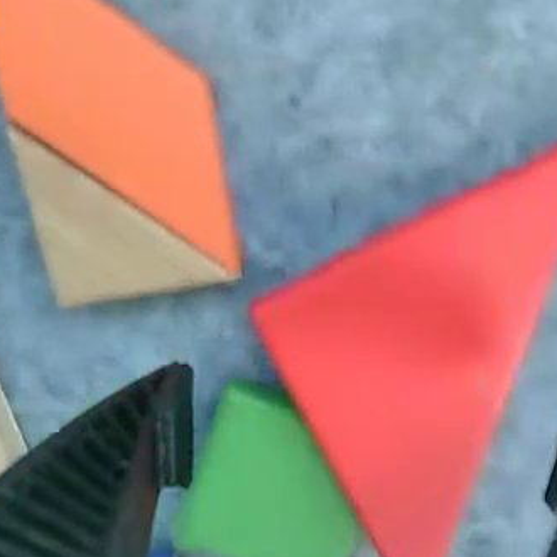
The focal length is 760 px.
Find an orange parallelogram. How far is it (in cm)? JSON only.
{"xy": [103, 91], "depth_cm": 13.0}
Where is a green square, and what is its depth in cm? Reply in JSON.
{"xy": [274, 488], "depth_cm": 14.5}
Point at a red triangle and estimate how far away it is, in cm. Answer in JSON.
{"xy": [441, 328], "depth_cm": 12.9}
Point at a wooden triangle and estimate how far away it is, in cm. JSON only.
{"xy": [97, 242], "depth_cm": 13.7}
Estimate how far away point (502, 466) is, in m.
0.153
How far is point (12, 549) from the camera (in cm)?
8.4
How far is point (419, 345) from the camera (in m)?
0.130
